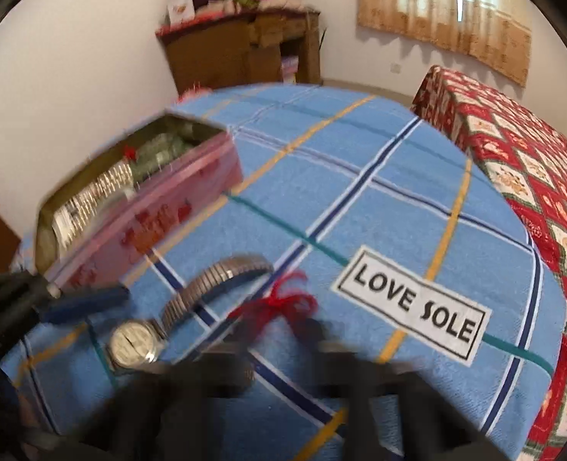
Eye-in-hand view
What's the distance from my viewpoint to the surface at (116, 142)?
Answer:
20.8 cm.
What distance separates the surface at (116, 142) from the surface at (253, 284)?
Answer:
23.2 cm.
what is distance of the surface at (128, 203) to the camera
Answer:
12.7 cm.
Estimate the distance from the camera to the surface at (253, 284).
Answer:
13.7 cm.
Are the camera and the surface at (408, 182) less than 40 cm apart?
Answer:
Yes.
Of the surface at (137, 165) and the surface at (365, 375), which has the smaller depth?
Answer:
The surface at (365, 375).
